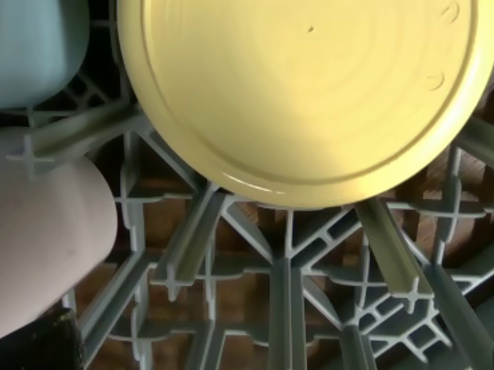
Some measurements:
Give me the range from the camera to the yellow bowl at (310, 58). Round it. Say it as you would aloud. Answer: eleven centimetres
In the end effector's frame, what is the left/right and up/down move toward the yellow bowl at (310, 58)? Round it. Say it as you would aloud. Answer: right: one centimetre, then up: five centimetres
